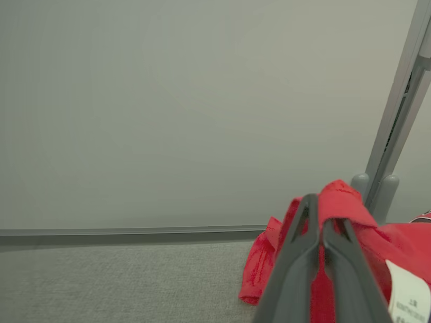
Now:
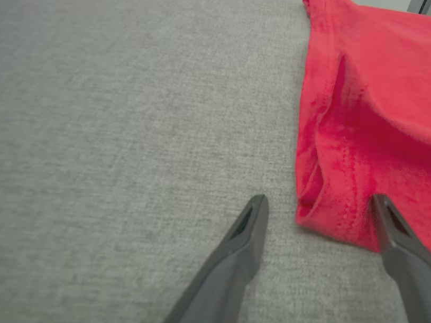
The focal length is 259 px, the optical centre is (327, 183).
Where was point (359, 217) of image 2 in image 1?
moved
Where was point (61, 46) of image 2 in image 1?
out of view
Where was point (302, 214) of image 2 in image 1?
moved
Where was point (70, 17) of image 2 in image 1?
out of view
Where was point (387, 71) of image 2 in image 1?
out of view
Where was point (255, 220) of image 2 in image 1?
moved
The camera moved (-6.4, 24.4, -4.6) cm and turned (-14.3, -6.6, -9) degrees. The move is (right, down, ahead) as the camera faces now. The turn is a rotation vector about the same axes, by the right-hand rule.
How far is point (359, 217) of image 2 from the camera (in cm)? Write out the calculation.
Same point in image 1: it moved, so can't triangulate
Depth by eye ~ 10.1 cm
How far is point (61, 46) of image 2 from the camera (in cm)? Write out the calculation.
Same point in image 1: out of view, so can't triangulate
Depth by eye ~ 13.7 cm
